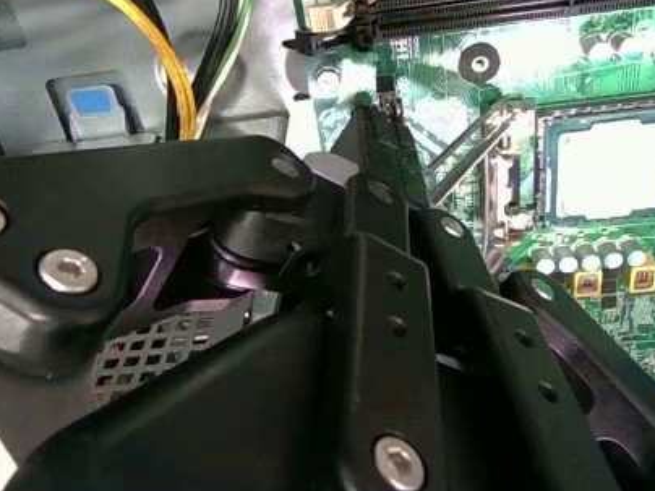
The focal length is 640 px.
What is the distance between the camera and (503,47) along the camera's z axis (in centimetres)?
17.8

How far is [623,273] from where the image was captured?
8.70 inches

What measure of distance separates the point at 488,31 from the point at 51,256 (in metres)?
0.142

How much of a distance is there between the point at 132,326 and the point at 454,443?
0.050 metres

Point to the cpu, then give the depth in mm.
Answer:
(612,167), 193 mm

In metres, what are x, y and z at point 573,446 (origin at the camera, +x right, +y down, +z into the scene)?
(0.029, 0.024, 0.078)

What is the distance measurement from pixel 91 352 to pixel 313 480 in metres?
0.028

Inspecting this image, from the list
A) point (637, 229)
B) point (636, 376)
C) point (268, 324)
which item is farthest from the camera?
point (637, 229)

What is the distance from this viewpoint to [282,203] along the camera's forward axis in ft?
0.356

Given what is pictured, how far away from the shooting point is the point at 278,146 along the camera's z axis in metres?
0.119

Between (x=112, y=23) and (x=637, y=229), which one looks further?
(x=637, y=229)

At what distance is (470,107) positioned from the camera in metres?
0.189

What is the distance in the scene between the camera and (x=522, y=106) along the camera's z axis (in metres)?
0.186

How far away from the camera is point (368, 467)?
0.063 metres

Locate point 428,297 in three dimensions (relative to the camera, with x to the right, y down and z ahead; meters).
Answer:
(0.015, 0.007, 0.095)

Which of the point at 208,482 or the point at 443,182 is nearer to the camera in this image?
the point at 208,482

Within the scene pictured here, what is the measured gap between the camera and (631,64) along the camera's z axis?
179mm

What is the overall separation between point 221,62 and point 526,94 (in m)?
0.089
